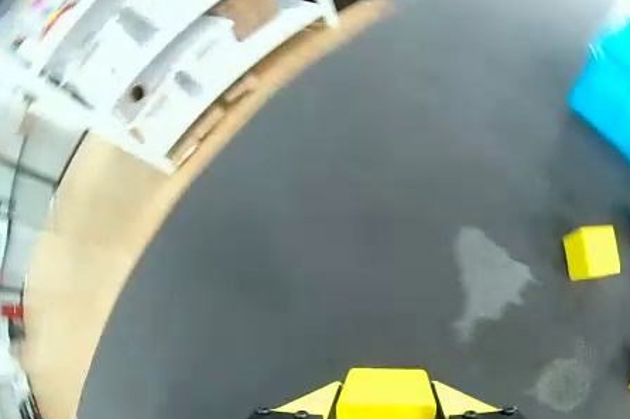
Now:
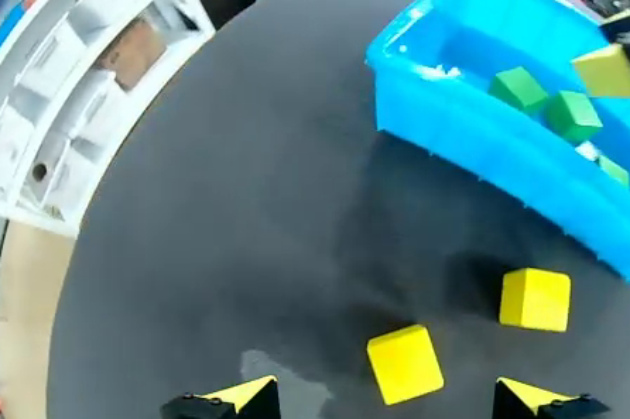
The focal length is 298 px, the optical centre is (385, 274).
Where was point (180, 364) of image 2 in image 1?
[389, 230]
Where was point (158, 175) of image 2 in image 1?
[384, 82]
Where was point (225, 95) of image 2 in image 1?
[445, 46]
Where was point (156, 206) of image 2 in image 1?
[381, 103]
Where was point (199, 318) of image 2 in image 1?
[425, 193]
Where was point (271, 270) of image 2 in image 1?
[498, 173]
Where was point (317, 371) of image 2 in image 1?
[524, 255]
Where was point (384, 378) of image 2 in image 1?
[590, 254]
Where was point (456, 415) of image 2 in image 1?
[608, 317]
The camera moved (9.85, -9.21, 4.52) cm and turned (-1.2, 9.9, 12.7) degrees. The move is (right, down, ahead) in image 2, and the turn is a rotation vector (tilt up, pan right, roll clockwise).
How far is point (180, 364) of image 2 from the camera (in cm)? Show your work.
In image 1: (389, 230)
Lens distortion: too large to triangulate
Depth by eye: about 15.9 cm
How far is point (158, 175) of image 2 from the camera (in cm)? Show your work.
In image 1: (384, 82)
Lens distortion: too large to triangulate
Depth by eye: about 17.3 cm
